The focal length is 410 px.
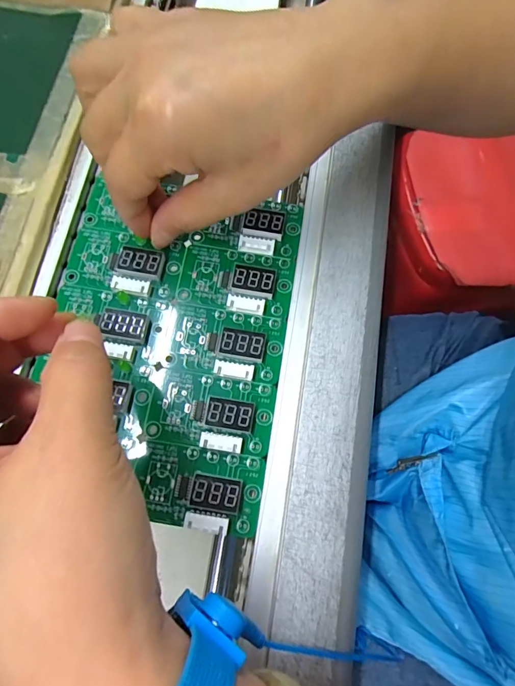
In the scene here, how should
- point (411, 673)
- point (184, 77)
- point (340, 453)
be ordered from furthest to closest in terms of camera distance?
1. point (411, 673)
2. point (340, 453)
3. point (184, 77)

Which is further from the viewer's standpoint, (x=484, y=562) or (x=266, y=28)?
(x=484, y=562)

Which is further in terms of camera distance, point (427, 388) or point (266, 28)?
point (427, 388)

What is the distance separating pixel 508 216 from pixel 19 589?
72.0 cm

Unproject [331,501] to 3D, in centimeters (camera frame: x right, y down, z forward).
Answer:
(3.4, 7.2, 18.7)

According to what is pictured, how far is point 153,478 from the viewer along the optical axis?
0.647 feet

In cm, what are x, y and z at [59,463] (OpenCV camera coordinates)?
(-5.2, 3.2, 10.8)

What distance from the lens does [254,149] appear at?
0.161 m

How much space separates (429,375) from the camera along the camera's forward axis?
1.212 ft

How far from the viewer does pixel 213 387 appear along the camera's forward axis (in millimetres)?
211

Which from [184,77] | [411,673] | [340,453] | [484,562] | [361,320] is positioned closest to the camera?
[184,77]

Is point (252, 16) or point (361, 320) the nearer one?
point (252, 16)

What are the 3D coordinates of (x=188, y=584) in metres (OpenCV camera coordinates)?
(-0.037, 0.131, 0.222)

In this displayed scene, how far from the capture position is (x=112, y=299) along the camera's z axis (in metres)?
0.223

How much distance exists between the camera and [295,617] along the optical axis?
0.173m

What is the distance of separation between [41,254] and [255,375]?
133 mm

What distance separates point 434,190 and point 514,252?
150mm

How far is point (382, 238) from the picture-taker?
23.0 centimetres

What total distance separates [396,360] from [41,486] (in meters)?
0.337

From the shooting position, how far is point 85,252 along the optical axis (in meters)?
0.230

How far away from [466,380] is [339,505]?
20.1cm

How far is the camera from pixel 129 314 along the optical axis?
0.699ft

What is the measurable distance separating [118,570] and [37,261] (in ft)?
0.568
